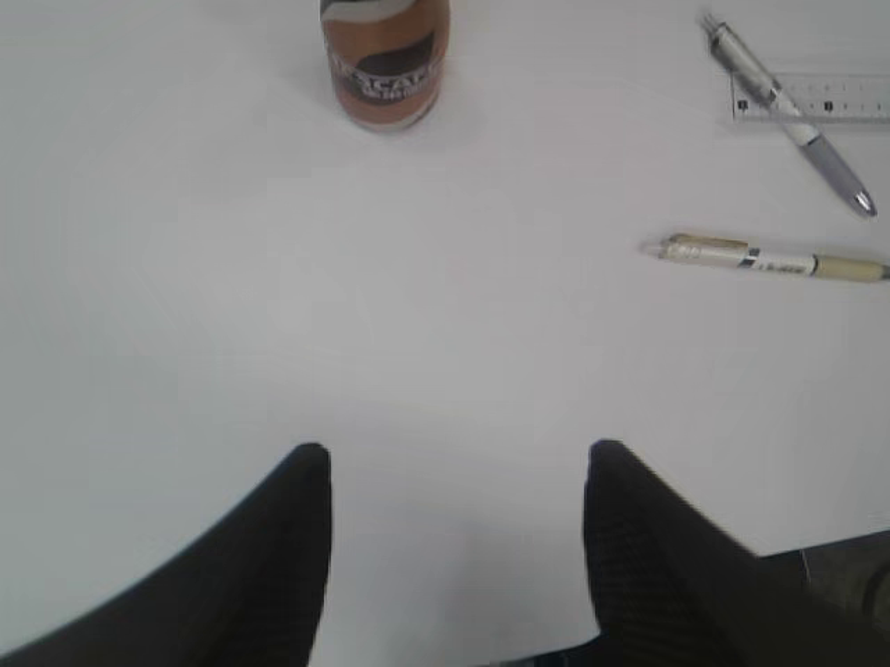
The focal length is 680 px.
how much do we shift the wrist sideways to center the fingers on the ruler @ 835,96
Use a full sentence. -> The left/right displacement of the ruler @ 835,96 relative to the tool tip is 215 millimetres right.
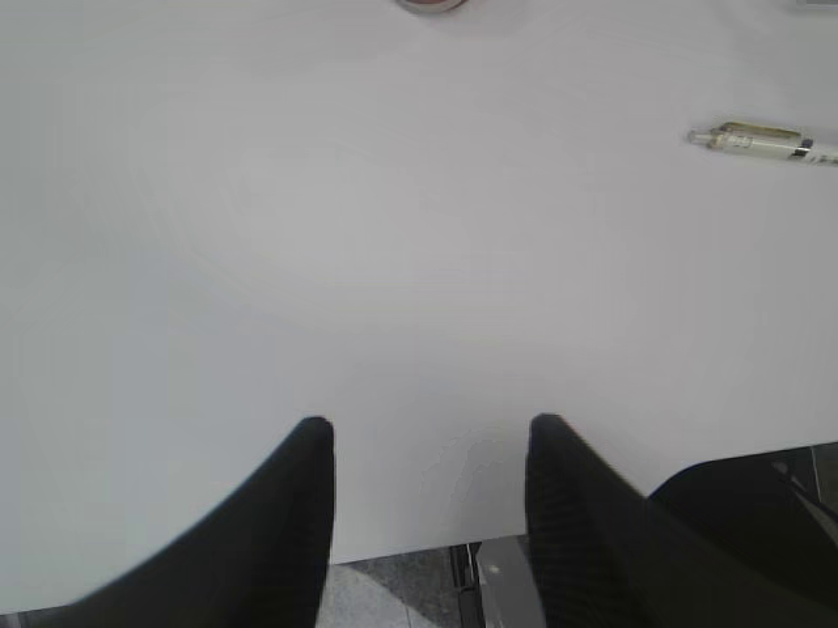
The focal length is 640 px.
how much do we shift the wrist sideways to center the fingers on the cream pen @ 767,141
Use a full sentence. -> The left/right displacement of the cream pen @ 767,141 relative to the tool tip is 178 millimetres right.
